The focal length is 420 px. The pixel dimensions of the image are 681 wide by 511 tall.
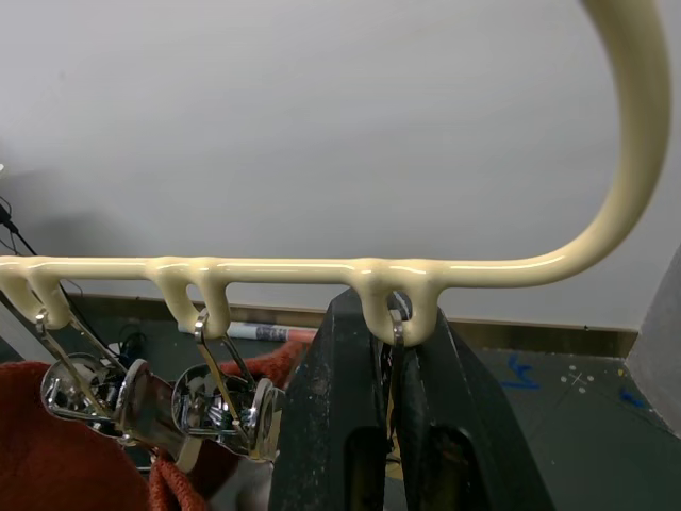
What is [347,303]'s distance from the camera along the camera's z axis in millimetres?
84

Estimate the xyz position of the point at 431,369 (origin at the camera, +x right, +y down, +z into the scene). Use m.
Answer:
(0.015, 0.019, 0.068)

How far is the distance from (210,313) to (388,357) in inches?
1.47

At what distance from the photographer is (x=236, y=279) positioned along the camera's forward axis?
80 millimetres

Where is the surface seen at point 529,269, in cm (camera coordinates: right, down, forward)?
(3.0, 0.3, 6.7)

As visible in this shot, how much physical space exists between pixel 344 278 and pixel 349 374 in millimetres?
16

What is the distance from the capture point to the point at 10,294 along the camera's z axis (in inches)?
3.68

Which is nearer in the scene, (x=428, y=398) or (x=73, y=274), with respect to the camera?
(x=428, y=398)

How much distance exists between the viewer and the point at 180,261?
82mm

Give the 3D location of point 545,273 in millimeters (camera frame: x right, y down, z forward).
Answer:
(33, 3, 67)

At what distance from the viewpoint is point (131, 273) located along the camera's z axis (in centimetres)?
8.6

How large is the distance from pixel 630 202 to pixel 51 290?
11.5 cm

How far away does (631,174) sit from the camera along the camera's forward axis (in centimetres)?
6.2

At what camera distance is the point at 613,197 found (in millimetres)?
66

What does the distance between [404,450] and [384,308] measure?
0.02 metres

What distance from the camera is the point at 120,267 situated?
8.7 centimetres

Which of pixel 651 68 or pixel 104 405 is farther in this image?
pixel 104 405

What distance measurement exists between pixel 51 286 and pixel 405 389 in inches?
3.16

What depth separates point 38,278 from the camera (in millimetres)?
90

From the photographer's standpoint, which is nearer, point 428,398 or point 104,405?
point 428,398
